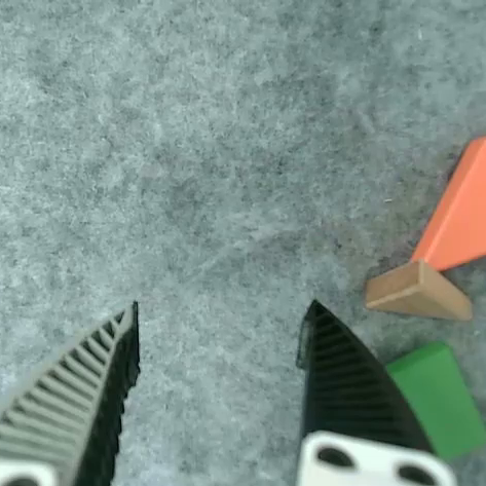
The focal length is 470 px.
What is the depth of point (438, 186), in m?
0.147
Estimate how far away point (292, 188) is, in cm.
14.7
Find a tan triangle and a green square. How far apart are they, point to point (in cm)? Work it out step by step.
Tan triangle: at (416, 292), depth ≈ 12.8 cm
Green square: at (437, 395), depth ≈ 14.1 cm
Difference in the image plane ≈ 3.5 cm
Depth difference = 14.1 - 12.8 = 1.3 cm
Total distance = √(difference in the image plane² + depth difference²) = √(3.5² + 1.3²) = 3.7 cm
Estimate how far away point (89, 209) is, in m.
0.146
